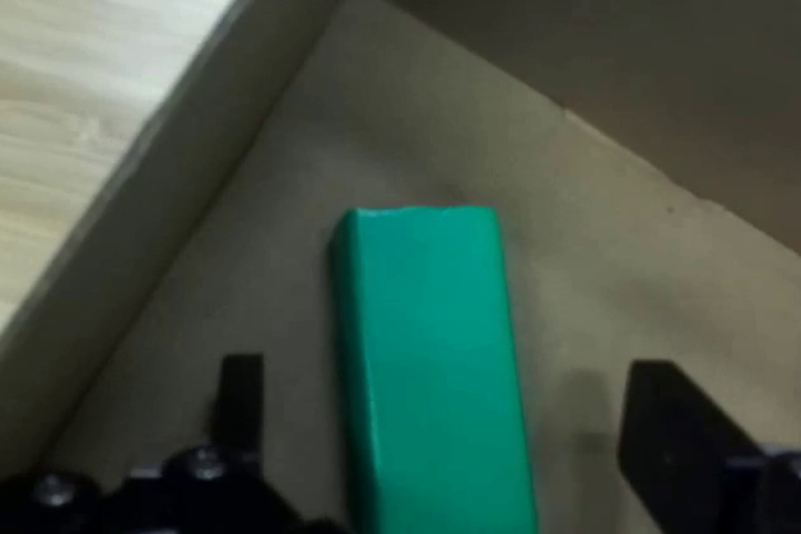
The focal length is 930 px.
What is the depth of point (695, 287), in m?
0.186
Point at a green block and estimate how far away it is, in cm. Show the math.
Pixel: (445, 516)
Opposite edges: (348, 422), (520, 401)
Size in pixels = √((520 - 348)² + (422 - 401)²) = 173 px
Real size ≈ 2.9 cm
Depth = focal length × real size / size in pixels = 930 × 2.9 / 173 = 15.6 cm
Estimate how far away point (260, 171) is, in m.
0.176
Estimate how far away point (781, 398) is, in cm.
18.5
